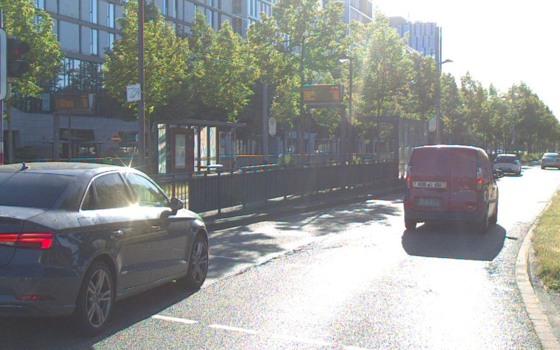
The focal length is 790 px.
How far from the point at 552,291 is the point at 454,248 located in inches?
162

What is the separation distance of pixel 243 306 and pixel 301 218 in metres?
11.2

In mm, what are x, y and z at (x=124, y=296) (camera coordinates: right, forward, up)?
(-1412, 7151, -1051)

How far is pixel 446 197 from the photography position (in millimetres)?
15927

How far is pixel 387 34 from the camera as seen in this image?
34013 mm

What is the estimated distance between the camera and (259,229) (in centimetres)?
1624

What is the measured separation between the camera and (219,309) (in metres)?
8.02

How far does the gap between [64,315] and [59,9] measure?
69.6 metres

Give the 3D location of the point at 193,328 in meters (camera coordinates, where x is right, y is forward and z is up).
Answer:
(-0.77, 7.04, -1.30)

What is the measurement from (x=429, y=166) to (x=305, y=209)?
5.62 m

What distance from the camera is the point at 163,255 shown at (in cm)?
809

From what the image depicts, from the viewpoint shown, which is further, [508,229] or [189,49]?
[189,49]

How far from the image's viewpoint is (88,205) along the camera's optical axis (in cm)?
676

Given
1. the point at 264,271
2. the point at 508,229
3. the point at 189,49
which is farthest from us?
the point at 189,49

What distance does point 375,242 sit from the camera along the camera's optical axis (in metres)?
14.4

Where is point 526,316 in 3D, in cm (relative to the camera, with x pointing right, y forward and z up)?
(248, 794, -136)

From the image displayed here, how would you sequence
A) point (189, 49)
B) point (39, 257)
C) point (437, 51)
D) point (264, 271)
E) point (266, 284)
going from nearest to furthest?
1. point (39, 257)
2. point (266, 284)
3. point (264, 271)
4. point (437, 51)
5. point (189, 49)

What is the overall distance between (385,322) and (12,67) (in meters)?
6.65

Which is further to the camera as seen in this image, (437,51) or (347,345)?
(437,51)

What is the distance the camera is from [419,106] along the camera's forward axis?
1651 inches

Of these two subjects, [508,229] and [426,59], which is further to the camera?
[426,59]

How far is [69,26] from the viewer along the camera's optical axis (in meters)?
72.6

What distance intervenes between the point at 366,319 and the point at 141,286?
85.6 inches
